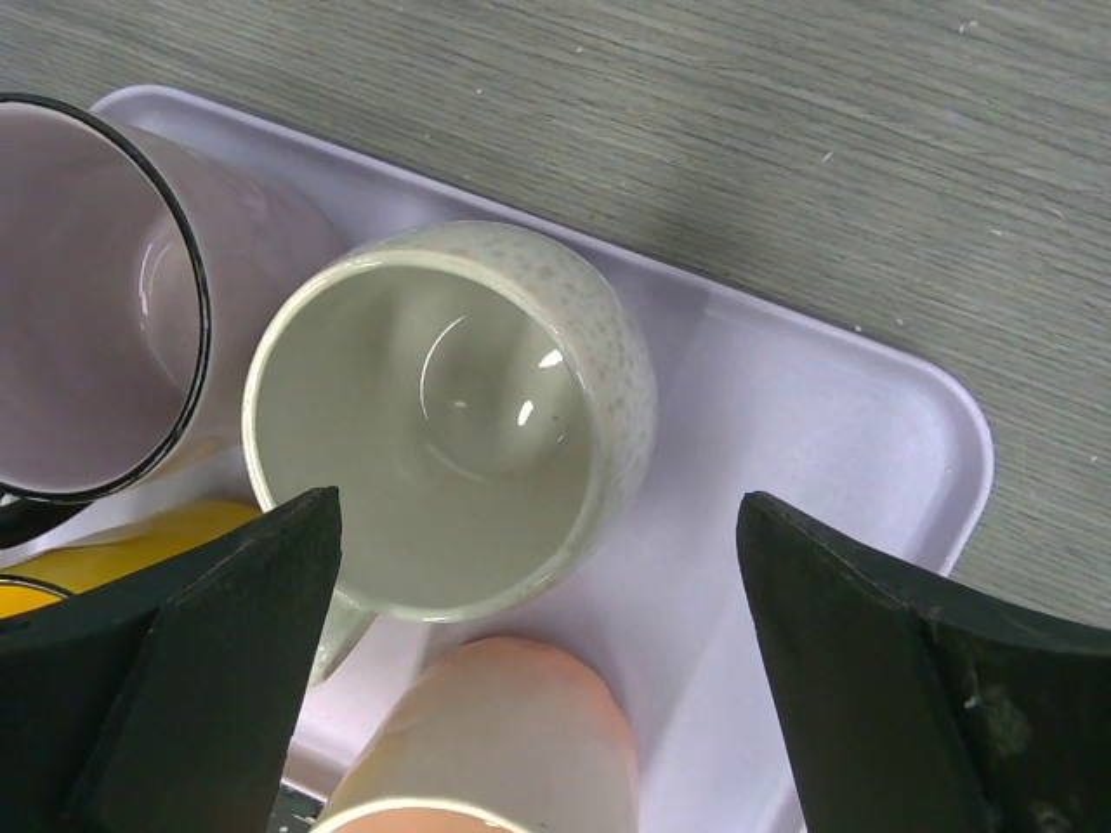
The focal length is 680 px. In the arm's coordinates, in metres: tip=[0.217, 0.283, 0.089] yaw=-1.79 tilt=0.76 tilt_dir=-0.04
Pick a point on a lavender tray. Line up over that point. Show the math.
Lavender tray: at (799, 408)
Spot straight below the gripper: (574, 456)
Error right in the image ≈ 0.069 m
Error up in the image ≈ 0.014 m
Image right, in the arm's axes = (cos(yaw), sin(yaw)) = (cos(-1.79), sin(-1.79)) = (-0.217, -0.976)
Image up, in the arm's axes = (-sin(yaw), cos(yaw)) = (0.976, -0.217)
Move = error right × image right + error up × image up = 0.069 × (-0.217, -0.976) + 0.014 × (0.976, -0.217) = (-0.001, -0.070) m
Goal = tip + move = (0.217, 0.283) + (-0.001, -0.070) = (0.216, 0.213) m
Length of the move = √((-0.001)² + (-0.070)²) = 0.070 m
Already lined up (within 0.02 m)? 0.070 ≥ 0.02, so no
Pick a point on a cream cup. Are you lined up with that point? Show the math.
Cream cup: at (443, 417)
Spot straight below the gripper: (574, 456)
Error right in the image ≈ -0.041 m
Error up in the image ≈ 0.011 m
Image right, in the arm's axes = (cos(yaw), sin(yaw)) = (cos(-1.79), sin(-1.79)) = (-0.217, -0.976)
Image up, in the arm's axes = (-sin(yaw), cos(yaw)) = (0.976, -0.217)
Move = error right × image right + error up × image up = -0.041 × (-0.217, -0.976) + 0.011 × (0.976, -0.217) = (0.020, 0.038) m
Goal = tip + move = (0.217, 0.283) + (0.020, 0.038) = (0.237, 0.321) m
Length of the move = √(0.020² + 0.038²) = 0.043 m
Lined up (within 0.02 m)? 0.043 ≥ 0.02, so no
